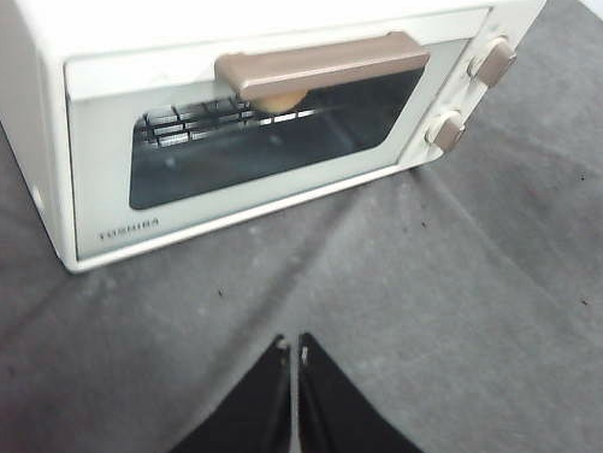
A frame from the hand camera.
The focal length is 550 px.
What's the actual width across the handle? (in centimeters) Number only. 2
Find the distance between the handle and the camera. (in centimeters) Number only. 29
